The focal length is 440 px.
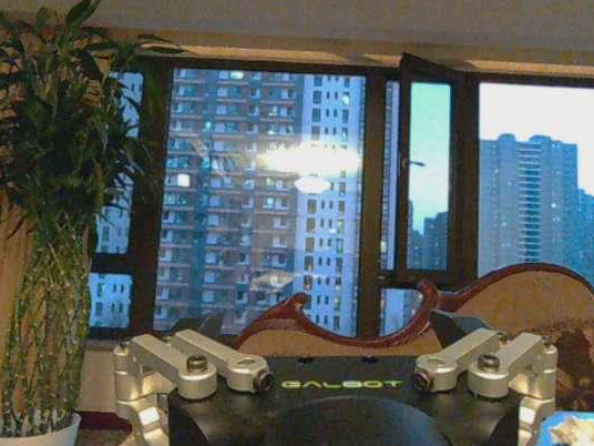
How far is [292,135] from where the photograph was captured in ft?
8.762

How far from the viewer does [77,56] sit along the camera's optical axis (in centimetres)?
182.3

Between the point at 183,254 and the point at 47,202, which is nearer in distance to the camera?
the point at 47,202

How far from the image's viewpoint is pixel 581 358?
1533 mm

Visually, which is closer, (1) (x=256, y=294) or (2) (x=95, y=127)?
(2) (x=95, y=127)

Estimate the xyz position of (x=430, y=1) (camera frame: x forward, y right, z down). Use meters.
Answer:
(1.889, 0.588, -0.975)

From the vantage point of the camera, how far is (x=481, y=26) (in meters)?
2.069

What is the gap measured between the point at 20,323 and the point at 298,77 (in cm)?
195.1

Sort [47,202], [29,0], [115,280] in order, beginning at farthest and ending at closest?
1. [115,280]
2. [29,0]
3. [47,202]

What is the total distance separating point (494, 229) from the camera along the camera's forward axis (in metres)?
2.618

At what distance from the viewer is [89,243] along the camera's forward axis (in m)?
1.883

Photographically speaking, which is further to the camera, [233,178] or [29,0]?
[233,178]

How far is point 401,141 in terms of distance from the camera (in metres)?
2.451

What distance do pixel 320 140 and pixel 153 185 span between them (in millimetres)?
1033

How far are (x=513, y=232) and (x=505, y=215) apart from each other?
0.111 metres

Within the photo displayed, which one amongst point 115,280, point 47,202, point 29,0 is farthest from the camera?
point 115,280

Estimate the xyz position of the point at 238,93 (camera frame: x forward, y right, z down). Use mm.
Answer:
(2675, -356, -794)

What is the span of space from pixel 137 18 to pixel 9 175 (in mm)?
1067

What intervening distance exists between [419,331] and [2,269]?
6.631 ft

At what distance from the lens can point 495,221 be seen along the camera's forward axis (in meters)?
2.621

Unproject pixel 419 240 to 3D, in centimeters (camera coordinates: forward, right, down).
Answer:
(259.2, 73.0, 10.1)

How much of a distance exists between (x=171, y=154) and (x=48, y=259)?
112.6 cm

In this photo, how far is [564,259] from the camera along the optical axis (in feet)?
8.517
